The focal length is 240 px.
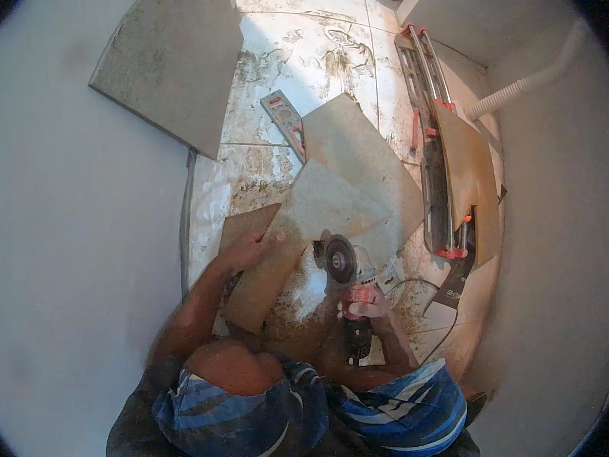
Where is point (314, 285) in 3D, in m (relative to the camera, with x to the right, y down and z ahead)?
(0.025, 0.142, 0.570)

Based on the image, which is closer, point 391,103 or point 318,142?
point 318,142

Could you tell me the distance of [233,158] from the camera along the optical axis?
530mm

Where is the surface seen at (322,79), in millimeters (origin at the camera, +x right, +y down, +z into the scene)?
(52, -404, 543)

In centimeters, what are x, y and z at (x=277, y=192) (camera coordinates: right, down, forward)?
(-6.3, -8.5, 54.5)

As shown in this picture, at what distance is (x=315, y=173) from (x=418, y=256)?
1.210ft

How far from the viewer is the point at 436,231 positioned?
60.5 centimetres

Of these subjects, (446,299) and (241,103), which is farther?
(446,299)

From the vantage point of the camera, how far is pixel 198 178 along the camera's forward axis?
51.8 cm

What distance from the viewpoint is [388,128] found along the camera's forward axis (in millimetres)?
571

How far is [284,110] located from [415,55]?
505mm

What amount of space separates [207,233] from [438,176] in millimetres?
652

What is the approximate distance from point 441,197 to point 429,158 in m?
0.118

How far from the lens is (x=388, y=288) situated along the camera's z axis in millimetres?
566

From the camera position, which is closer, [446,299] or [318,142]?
[318,142]

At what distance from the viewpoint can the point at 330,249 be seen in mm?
437

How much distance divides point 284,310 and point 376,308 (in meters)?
0.242

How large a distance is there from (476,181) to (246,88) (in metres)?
0.668

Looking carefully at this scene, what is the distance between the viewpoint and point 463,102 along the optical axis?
0.605 m

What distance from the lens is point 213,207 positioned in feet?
1.732

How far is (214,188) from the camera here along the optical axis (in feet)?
1.728
